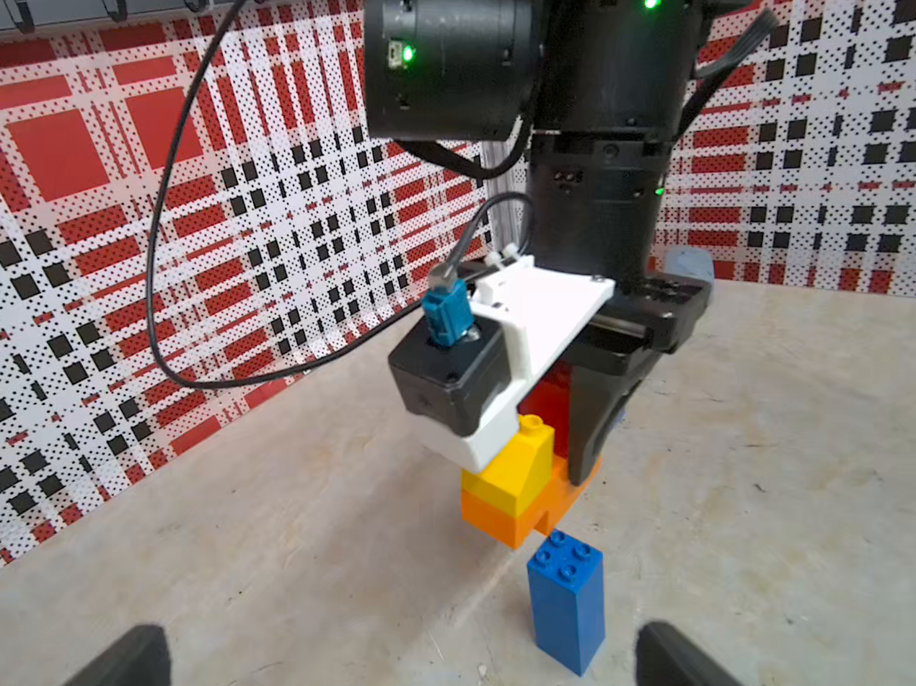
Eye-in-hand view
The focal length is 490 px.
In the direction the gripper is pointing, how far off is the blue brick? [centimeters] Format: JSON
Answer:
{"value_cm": 12.7}
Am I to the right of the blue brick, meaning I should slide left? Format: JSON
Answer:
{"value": false}
